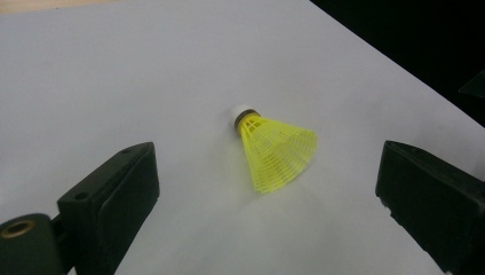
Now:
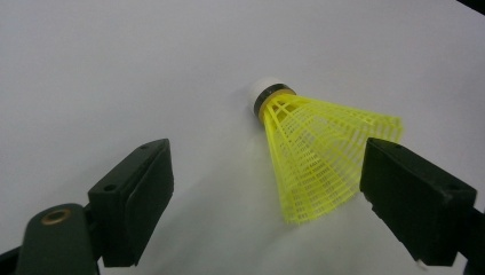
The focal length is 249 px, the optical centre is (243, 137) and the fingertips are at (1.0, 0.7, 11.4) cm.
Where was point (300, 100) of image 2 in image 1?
[262, 120]
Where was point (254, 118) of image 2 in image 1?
[234, 131]
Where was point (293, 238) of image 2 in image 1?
[259, 203]
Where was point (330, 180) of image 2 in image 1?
[281, 168]
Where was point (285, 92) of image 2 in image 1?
[253, 114]
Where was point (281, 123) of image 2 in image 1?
[252, 133]
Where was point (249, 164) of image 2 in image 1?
[231, 159]
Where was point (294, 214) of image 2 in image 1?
[259, 187]
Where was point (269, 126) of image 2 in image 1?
[244, 136]
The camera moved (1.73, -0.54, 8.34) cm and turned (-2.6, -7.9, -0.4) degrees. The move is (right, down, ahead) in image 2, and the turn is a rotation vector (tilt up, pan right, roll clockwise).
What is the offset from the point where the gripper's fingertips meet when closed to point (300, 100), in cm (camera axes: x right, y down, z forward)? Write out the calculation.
In image 1: (262, 120)
Lens distortion: small
With the camera's turn undone = (262, 120) rotated by (2.6, 7.9, 0.4) degrees = (297, 108)
Shift in y = 108 - 100 = 8 px, too small to triangulate
Estimated depth: about 12.9 cm
Right of the camera = (x - centre x) * depth / focal length = (300 - 243) * 12.9 / 249 = 3.0 cm
Down from the camera = (y - centre y) * depth / focal length = (100 - 137) * 12.9 / 249 = -1.9 cm
From the fingertips = (right, down, depth) - fingertips = (3.0, -1.9, 12.9) - (1.0, 0.7, 11.4) = (2.0, -2.6, 1.5) cm
Between the fingers? no
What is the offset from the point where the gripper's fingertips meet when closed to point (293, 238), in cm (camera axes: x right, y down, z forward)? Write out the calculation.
In image 1: (259, 203)
Lens distortion: small
With the camera's turn undone = (259, 203) rotated by (2.6, 7.9, 0.4) degrees = (293, 192)
Shift in y = 192 - 238 = -46 px
Pixels from centre = 192 - 137 = 55 px
Depth = (focal length * move down - pixels from centre * move ahead) / shift = (249 * (-0.54) - 55 * 8.34) / (-46) = (-134.46 - 458.7) / (-46) = -593.16 / (-46) = 12.9 cm
Right of the camera = (x - centre x) * depth / focal length = (293 - 243) * 12.9 / 249 = 2.6 cm
Down from the camera = (y - centre y) * depth / focal length = (238 - 137) * 12.9 / 249 = 5.2 cm
From the fingertips = (right, down, depth) - fingertips = (2.6, 5.2, 12.9) - (1.0, 0.7, 11.4) = (1.6, 4.5, 1.5) cm
Between the fingers? no
